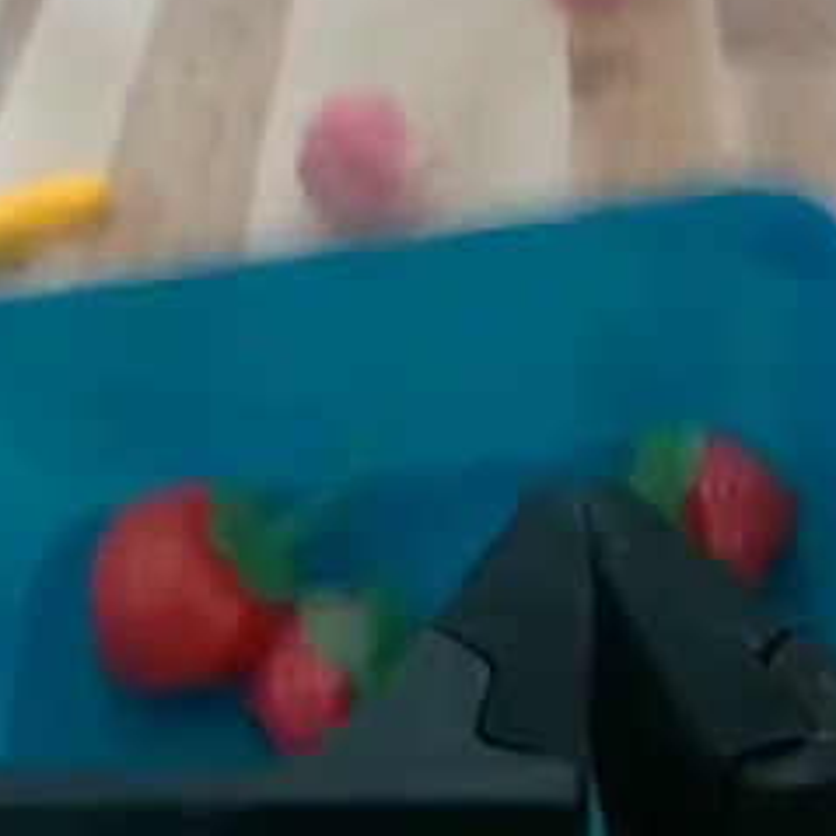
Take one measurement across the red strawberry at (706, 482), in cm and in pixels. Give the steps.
Real size ≈ 3.2 cm
Opposite edges: (658, 438), (781, 552)
Size in the image = √((781 - 658)² + (552 - 438)²) = 168 px
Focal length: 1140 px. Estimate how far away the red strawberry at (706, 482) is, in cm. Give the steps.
Distance = focal length × real size / size in the image = 1140 × 3.2 / 168 = 21.7 cm
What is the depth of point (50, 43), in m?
0.366
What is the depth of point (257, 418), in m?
0.233
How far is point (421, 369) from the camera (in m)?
0.227
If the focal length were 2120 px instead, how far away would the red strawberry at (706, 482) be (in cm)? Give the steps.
Distance = focal length × real size / size in the image = 2120 × 3.2 / 168 = 40.4 cm
